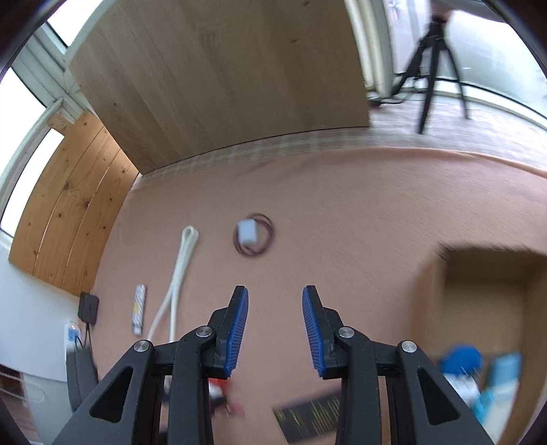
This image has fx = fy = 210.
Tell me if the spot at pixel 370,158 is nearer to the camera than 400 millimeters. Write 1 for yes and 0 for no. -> 1
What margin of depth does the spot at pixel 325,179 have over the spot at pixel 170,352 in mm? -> 185 millimeters
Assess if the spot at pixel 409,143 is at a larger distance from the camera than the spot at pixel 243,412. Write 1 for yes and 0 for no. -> 1
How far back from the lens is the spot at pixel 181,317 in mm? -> 249 millimeters
